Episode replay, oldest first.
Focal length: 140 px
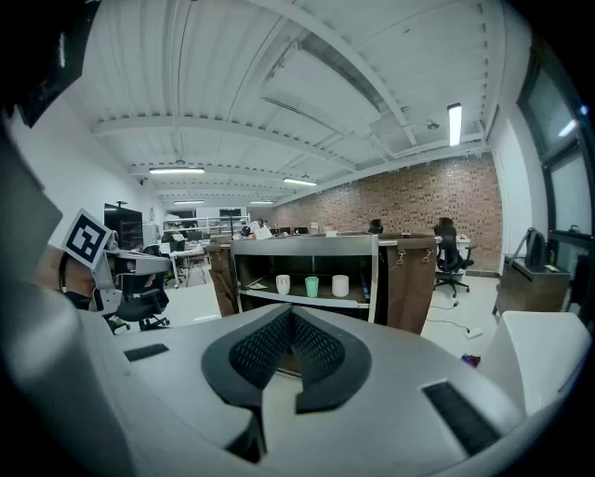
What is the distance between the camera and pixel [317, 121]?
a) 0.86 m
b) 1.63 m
b) 1.63 m
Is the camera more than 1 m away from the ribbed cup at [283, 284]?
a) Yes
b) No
b) No
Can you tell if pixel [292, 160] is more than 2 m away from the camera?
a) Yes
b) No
a) Yes
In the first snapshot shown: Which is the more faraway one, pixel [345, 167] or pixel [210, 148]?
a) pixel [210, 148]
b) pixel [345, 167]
b) pixel [345, 167]
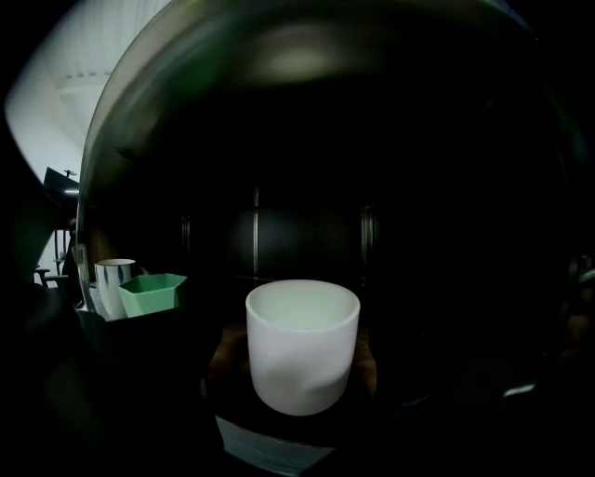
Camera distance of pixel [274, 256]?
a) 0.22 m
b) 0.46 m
b) 0.46 m
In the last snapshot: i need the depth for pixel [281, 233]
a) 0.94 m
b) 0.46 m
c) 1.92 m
b) 0.46 m
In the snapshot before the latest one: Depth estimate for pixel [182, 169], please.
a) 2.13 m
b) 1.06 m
a) 2.13 m
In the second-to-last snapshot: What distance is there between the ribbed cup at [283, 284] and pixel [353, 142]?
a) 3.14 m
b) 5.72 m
a) 3.14 m
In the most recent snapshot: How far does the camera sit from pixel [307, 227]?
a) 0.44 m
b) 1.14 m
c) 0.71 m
a) 0.44 m
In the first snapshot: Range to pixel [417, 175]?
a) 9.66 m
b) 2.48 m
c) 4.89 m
b) 2.48 m
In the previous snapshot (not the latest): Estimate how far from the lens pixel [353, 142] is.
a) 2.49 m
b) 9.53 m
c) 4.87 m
a) 2.49 m
